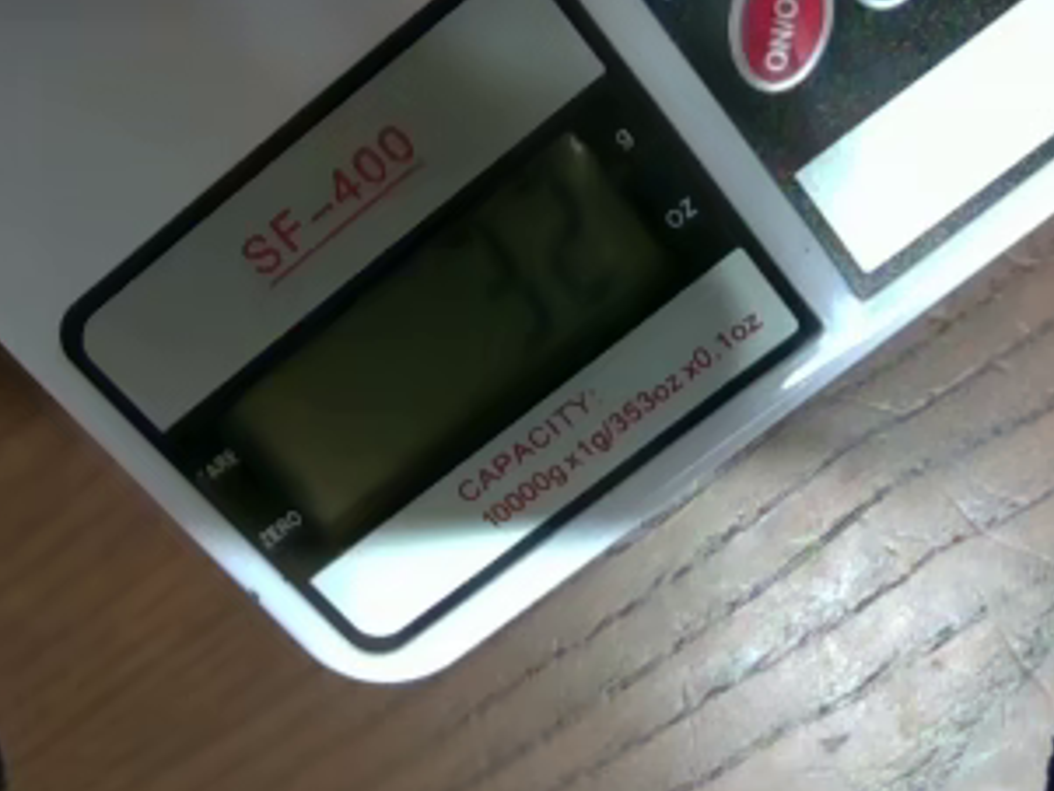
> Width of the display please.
Best guess: 0.8 in.
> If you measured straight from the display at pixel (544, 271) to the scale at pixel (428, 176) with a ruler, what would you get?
About 0.7 in apart.
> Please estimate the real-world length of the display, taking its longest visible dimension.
Maybe 2.0 in.
